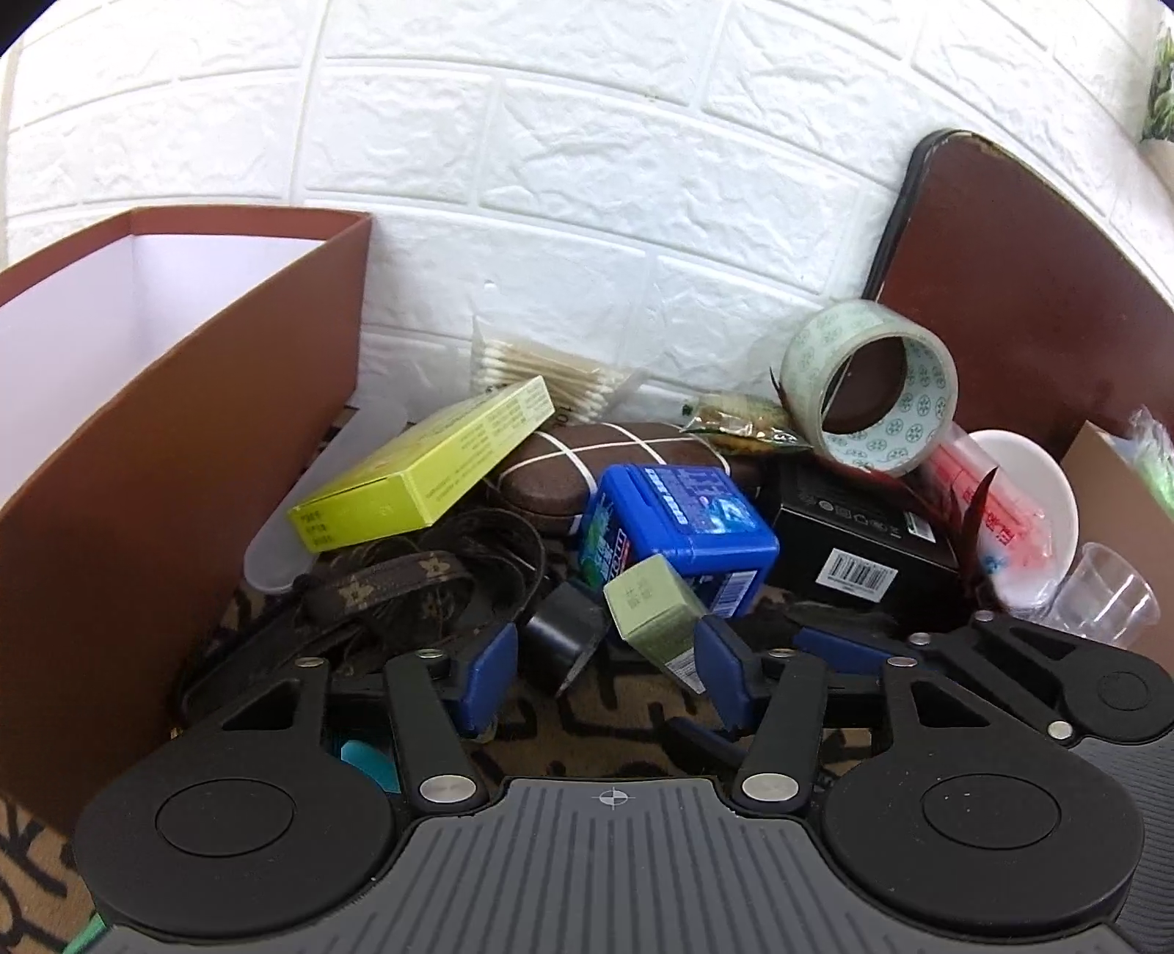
Q: Checking: how far is the tape roll at (870, 390) from my camera right now in m? Reply in plain English.
A: Roughly 0.297m from the viewpoint.
Q: Checking: how far is the small olive box at (654, 613) from my camera right now in m? Reply in plain English.
A: The depth is 0.163m.
Q: Distance between the yellow-green box at (434, 464) and the small olive box at (654, 613) please
Use m. Reply in plain English.
A: It comes to 0.086m.
Q: The tape roll at (870, 390) and the blue box at (678, 535): distance in m? Reply in plain English.
A: 0.188m
Q: Compute the depth of the black clip at (562, 634) in camera coordinates. Use m. Reply in plain English.
A: The depth is 0.167m.
Q: width of the black clip at (562, 634) in m? Reply in plain English.
A: Somewhere near 0.024m.
Q: please estimate depth for the black box at (858, 535)
Use m. Reply in plain English.
A: Maybe 0.235m.
